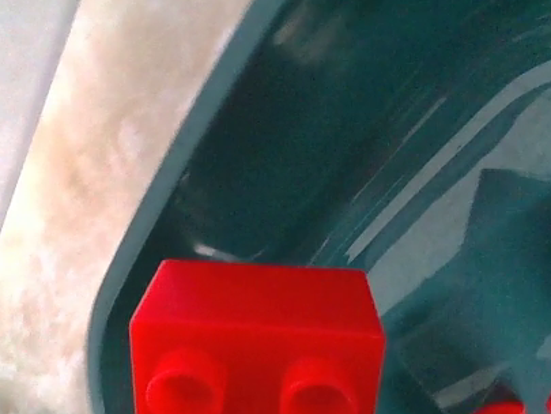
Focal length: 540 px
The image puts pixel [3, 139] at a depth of 24.2 centimetres.
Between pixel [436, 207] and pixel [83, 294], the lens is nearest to pixel [436, 207].
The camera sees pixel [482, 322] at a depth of 13.1 centimetres.
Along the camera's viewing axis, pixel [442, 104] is 12.4 centimetres out.
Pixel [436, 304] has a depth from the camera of 13.7 centimetres.
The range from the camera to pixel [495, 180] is 12.4 centimetres.
